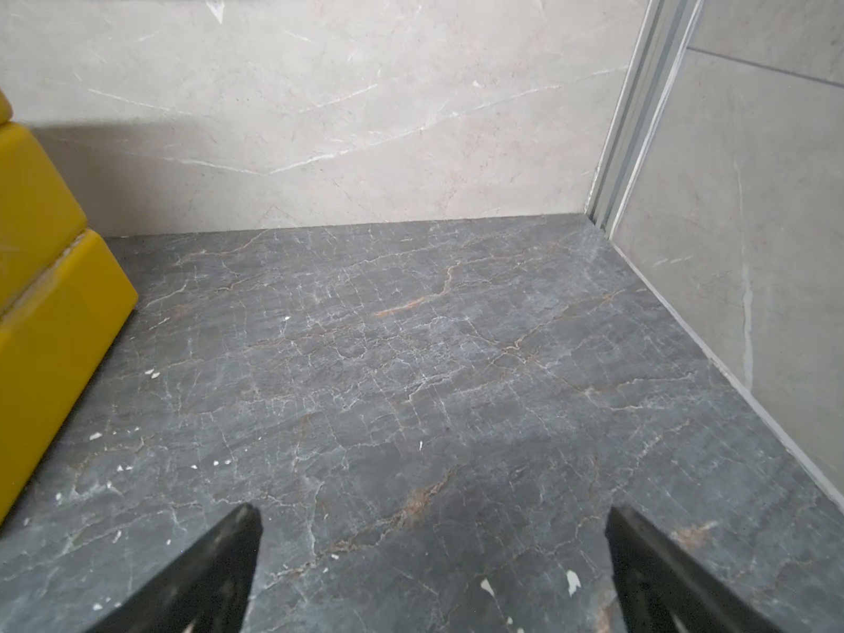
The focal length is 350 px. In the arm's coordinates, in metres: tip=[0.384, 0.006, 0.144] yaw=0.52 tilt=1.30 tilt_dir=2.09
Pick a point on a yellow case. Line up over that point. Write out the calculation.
Yellow case: pixel (20, 379)
Spot straight below the gripper: (435, 625)
Offset right in the image ≈ -0.260 m
Offset up in the image ≈ 0.099 m
Image right, in the arm's axes = (cos(yaw), sin(yaw)) = (cos(0.52), sin(0.52)) = (0.868, 0.497)
Image up, in the arm's axes = (-sin(yaw), cos(yaw)) = (-0.497, 0.868)
Move = offset right · image right + offset up · image up = -0.260 · (0.868, 0.497) + 0.099 · (-0.497, 0.868) = (-0.275, -0.043) m
Target = tip + move = (0.384, 0.006) + (-0.275, -0.043) = (0.109, -0.037) m
Distance to move = √((-0.275)² + (-0.043)²) = 0.278 m
Lined up already (within 0.02 m)? 0.278 ≥ 0.02, so no
